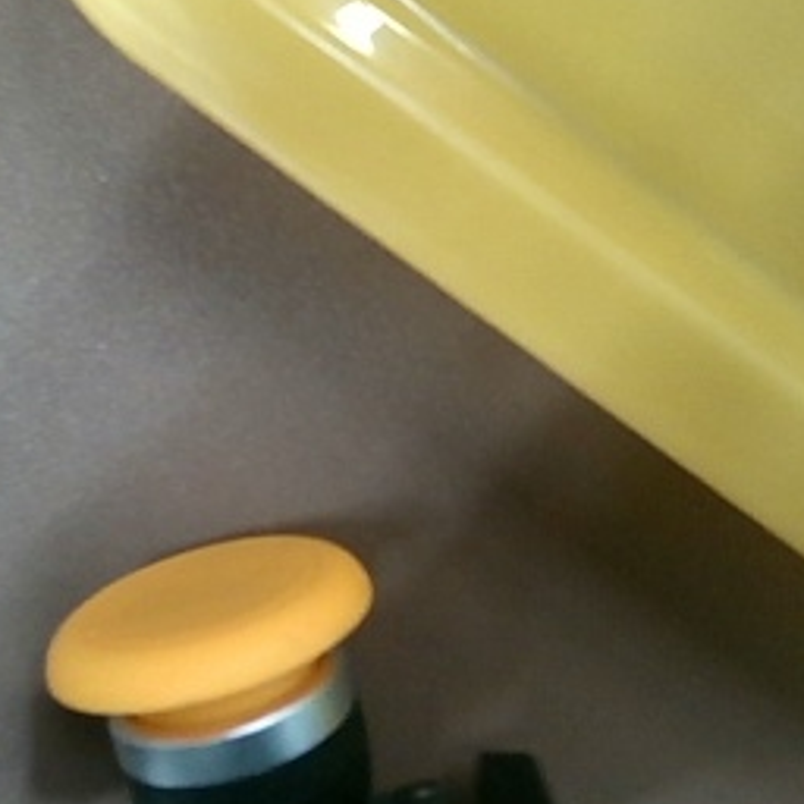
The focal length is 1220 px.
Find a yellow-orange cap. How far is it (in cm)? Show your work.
Pixel: (230, 620)
Edges: (50, 690), (369, 584)
Size in the image = √((369 - 50)² + (690 - 584)²) = 336 px
Real size ≈ 3.9 cm
Depth = focal length × real size / size in the image = 1220 × 3.9 / 336 = 14.2 cm
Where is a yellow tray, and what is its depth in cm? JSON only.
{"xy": [796, 1], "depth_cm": 14.8}
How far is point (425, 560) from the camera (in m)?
0.160
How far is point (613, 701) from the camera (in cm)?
16.0
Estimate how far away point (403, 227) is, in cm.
12.4
